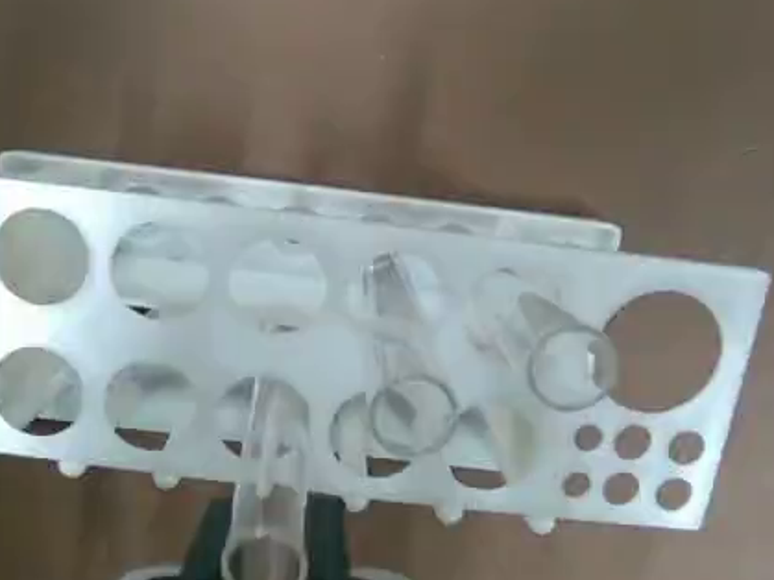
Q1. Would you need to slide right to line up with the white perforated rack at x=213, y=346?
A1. Nope

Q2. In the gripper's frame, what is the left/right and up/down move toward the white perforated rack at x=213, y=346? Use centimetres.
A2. You'd move 1.7 cm to the left and 3.9 cm up.

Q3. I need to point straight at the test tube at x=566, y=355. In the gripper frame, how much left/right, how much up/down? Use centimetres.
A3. The sideways and vertical offset from the gripper's axis to the test tube at x=566, y=355 is 6.4 cm to the right and 3.8 cm up.

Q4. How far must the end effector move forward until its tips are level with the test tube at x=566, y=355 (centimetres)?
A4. Roughly 1.1 cm.

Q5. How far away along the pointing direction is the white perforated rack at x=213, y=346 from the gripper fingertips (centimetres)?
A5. It's 1.8 cm.

